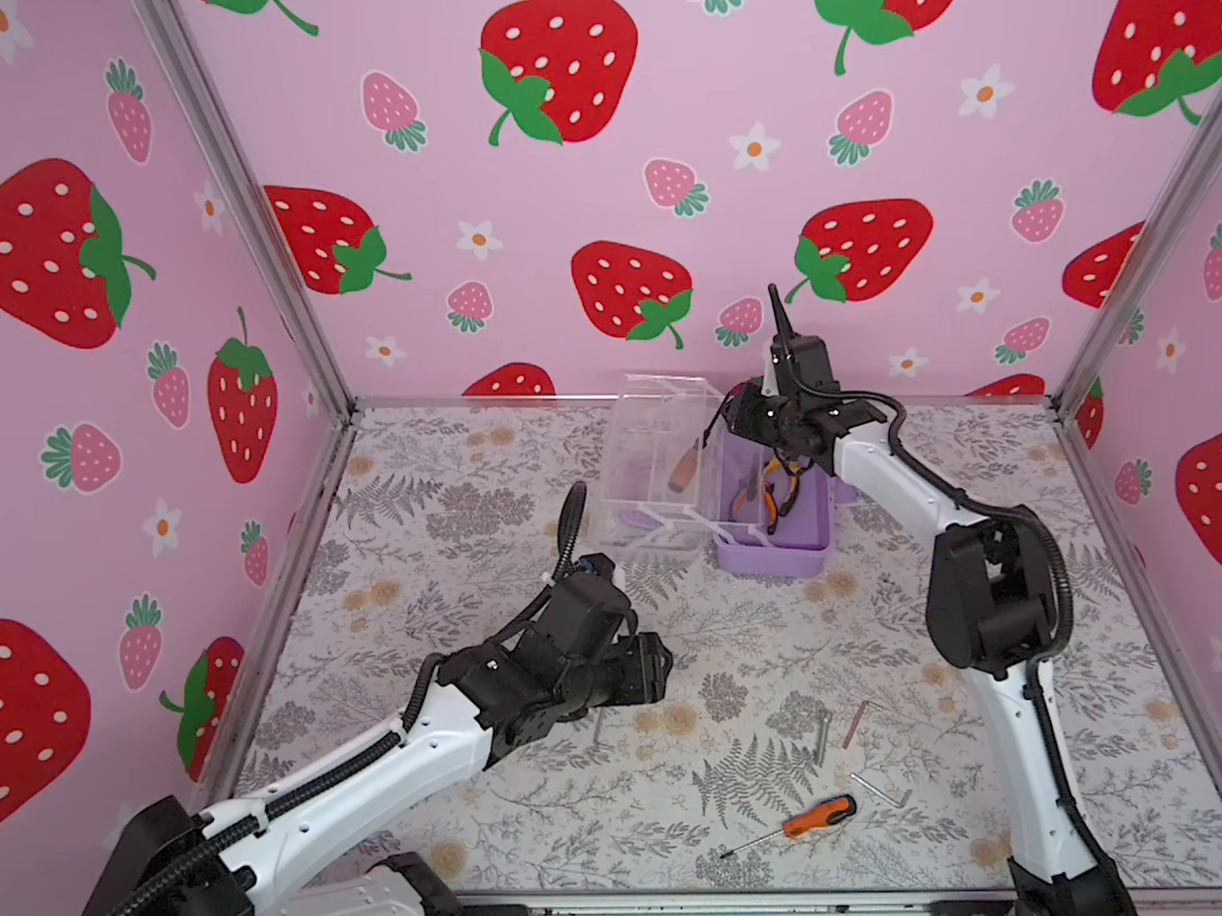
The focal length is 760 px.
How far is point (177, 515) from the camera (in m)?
0.87
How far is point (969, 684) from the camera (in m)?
0.67
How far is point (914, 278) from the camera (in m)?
1.10
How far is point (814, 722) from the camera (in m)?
0.91
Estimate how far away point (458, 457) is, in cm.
117.0
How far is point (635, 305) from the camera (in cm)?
114.5
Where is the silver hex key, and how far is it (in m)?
(864, 782), 0.857 m
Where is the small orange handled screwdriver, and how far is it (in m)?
(845, 805), 0.825 m
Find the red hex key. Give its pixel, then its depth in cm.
(849, 736), 89.4 cm
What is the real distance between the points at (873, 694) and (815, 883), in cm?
23.0
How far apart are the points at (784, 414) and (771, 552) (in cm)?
18.8
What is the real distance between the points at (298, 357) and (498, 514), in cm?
40.3
